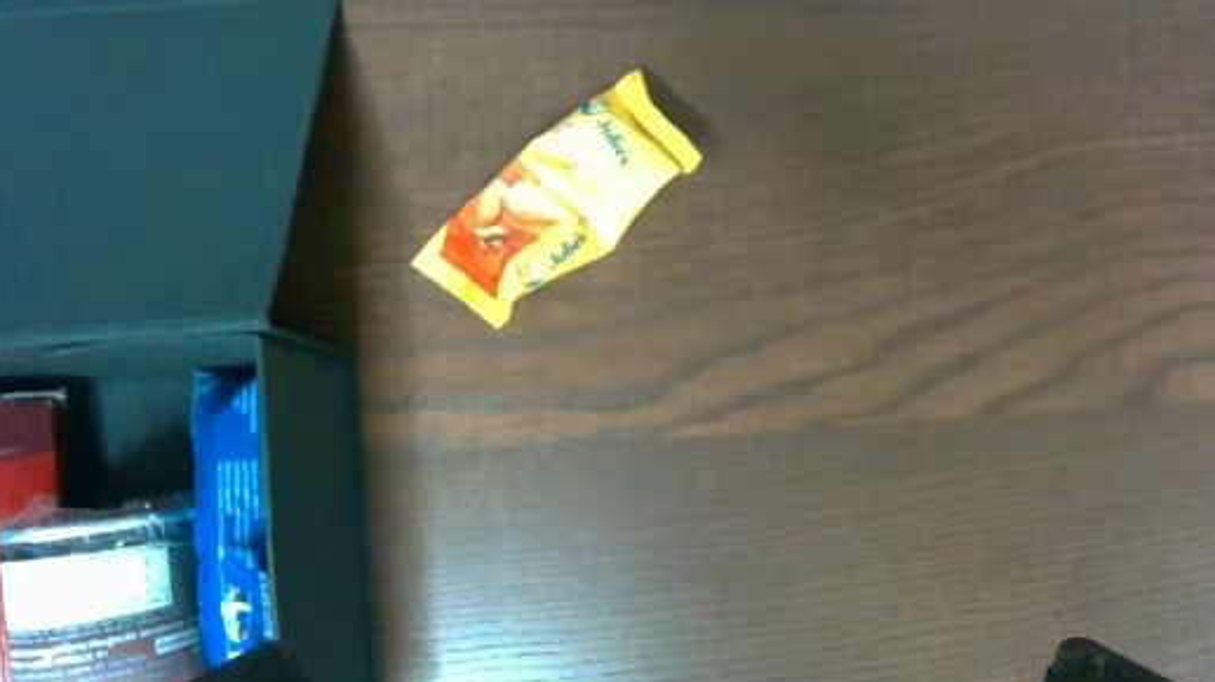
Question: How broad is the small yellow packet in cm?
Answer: 5.4 centimeters

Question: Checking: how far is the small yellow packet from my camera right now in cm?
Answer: 32.0 centimeters

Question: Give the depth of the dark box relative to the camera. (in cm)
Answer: 31.3 centimeters

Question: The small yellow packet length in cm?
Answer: 11.6 centimeters

